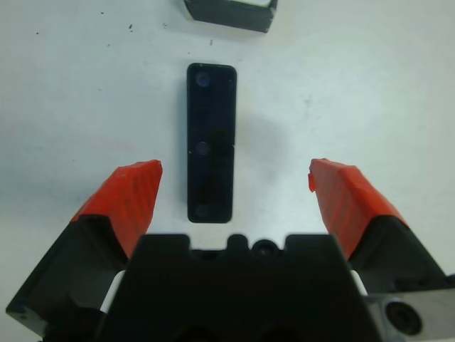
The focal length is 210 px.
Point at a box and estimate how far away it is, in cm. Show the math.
Pixel: (229, 12)
Opposite edges: (191, 16), (274, 16)
Apparent size = 274 - 191 = 83 px
True size ≈ 4.6 cm
Depth = focal length · true size / apparent size = 210 · 4.6 / 83 = 11.6 cm
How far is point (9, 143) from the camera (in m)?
0.13
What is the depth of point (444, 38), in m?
0.13
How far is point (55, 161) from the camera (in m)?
0.13
